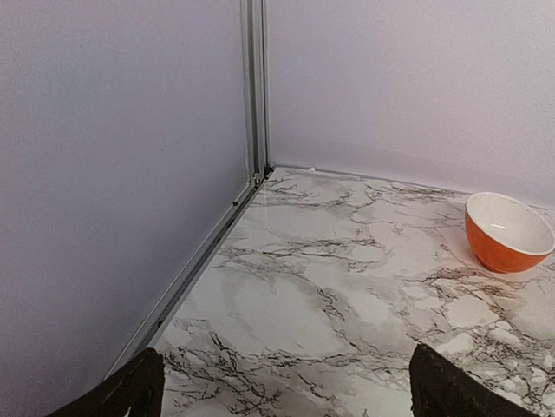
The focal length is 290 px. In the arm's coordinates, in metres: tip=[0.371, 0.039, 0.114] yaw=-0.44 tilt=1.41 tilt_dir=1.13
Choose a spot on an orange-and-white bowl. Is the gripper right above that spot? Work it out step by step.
Orange-and-white bowl: at (512, 238)
Going straight down, the gripper lands: below the picture
Gap right in the picture ≈ 0.273 m
Gap up in the picture ≈ 0.166 m
Picture right, in the arm's axes = (cos(yaw), sin(yaw)) = (cos(-0.44), sin(-0.44)) = (0.905, -0.426)
Picture up, in the arm's axes = (-sin(yaw), cos(yaw)) = (0.426, 0.905)
Move = gap right * picture right + gap up * picture up = 0.273 * (0.905, -0.426) + 0.166 * (0.426, 0.905) = (0.318, 0.034) m
Target = tip + move = (0.371, 0.039) + (0.318, 0.034) = (0.689, 0.073) m
Length of the move = sqrt(0.318^2 + 0.034^2) = 0.320 m
Lined up (within 0.02 m)? 0.320 >= 0.02, so no
